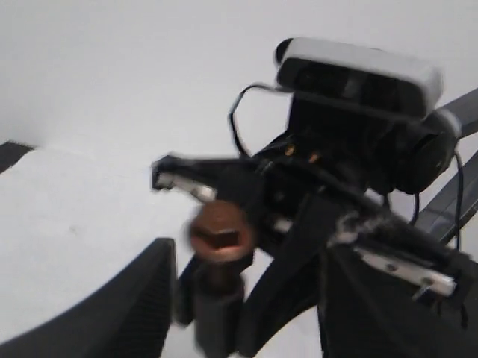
Can you tell whether the copper-coloured bolt at (221, 236) is broader than 4 centimeters? Write 1 for yes and 0 for no.
Answer: 0
please estimate depth for the copper-coloured bolt at (221, 236)
Roughly is fine. Tell me briefly.
Answer: Roughly 10 centimeters.
